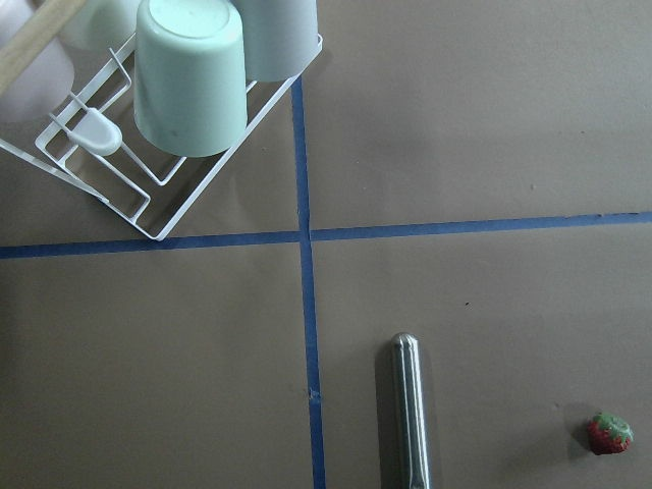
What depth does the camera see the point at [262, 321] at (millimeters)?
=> Somewhere near 398 mm.
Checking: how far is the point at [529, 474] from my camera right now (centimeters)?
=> The depth is 39.7 cm.
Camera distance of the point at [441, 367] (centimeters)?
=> 40.3 cm from the camera.
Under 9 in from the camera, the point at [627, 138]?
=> No.
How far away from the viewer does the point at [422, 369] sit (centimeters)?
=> Close to 40.2 cm.
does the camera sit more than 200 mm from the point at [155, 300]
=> Yes.
